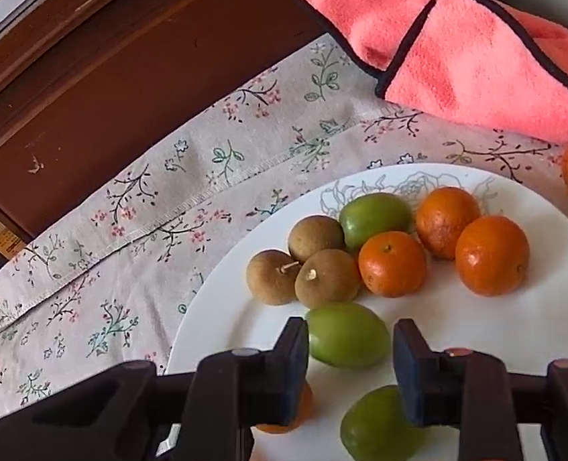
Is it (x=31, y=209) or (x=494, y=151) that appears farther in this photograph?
(x=31, y=209)

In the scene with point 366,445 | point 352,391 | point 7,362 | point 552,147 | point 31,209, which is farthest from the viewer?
point 31,209

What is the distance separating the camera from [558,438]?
0.233 ft

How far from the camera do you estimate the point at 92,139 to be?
0.361 m

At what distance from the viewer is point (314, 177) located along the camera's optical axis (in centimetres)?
31.4

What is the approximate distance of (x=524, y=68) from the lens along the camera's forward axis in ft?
0.759

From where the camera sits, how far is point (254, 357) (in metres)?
0.102

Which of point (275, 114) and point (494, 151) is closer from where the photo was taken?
point (494, 151)

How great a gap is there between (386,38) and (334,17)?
0.038 meters

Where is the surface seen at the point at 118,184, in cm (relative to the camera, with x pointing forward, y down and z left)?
(35.5, -3.3, 12.3)

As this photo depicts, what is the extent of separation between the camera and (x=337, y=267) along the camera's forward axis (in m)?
0.220

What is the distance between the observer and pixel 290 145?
33.9 cm

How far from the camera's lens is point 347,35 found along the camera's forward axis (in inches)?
12.45

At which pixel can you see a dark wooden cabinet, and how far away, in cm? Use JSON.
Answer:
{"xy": [192, 11], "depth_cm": 31.5}

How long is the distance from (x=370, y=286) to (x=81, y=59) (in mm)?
253

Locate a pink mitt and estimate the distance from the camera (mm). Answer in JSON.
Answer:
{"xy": [461, 64], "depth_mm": 283}

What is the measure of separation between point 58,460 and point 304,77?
12.29 inches

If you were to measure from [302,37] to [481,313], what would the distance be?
24.0 centimetres

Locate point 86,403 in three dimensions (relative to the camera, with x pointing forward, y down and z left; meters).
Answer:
(0.078, 0.030, 0.035)
